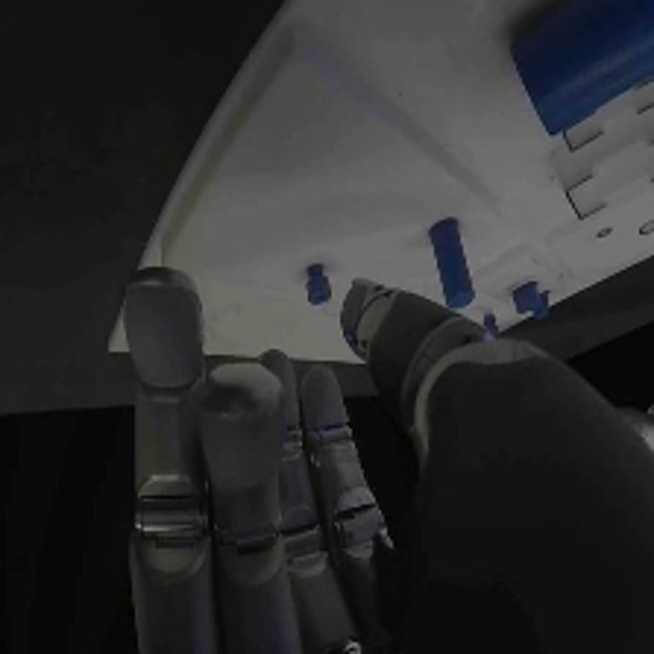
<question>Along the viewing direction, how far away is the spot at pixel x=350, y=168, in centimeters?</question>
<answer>16.8 centimeters</answer>
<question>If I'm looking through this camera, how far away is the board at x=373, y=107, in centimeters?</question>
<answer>14.5 centimeters</answer>
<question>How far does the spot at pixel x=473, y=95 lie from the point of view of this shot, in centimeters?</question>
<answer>14.7 centimeters</answer>
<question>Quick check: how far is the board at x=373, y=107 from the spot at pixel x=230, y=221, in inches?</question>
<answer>2.9 inches</answer>
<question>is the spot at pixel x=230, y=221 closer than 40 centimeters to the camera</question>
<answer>yes</answer>
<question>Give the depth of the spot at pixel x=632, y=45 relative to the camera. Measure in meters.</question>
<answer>0.092 meters</answer>
